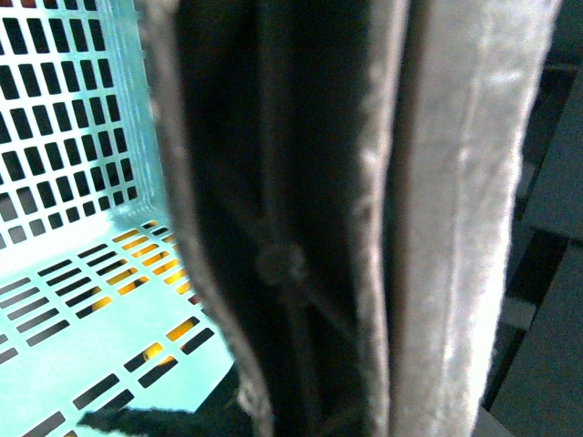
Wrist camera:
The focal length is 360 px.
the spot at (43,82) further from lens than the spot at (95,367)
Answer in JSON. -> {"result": true}
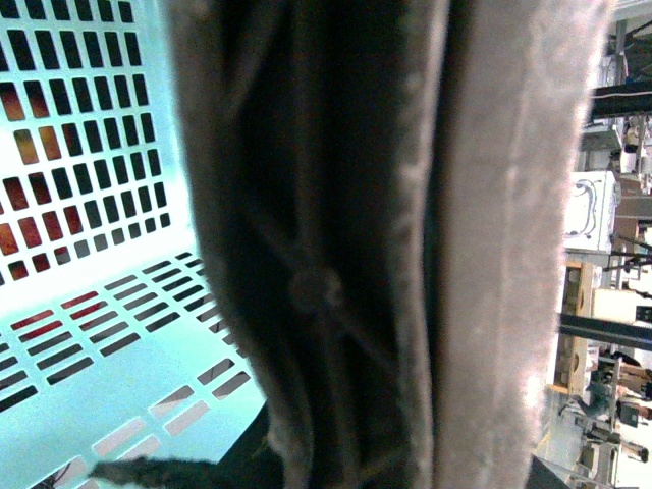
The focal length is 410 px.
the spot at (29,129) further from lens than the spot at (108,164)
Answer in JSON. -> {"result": false}
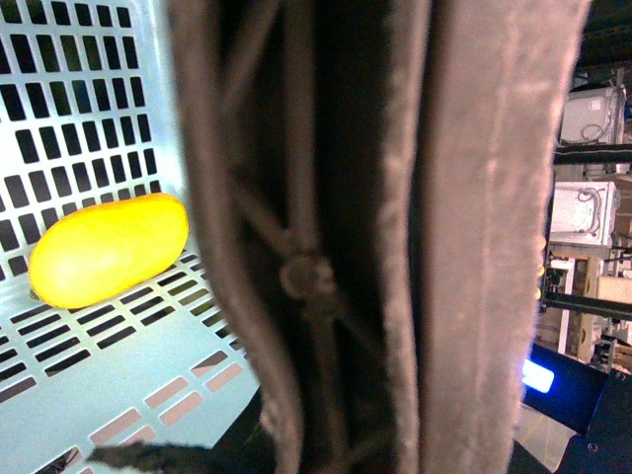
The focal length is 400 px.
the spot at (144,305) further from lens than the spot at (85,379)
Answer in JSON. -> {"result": true}
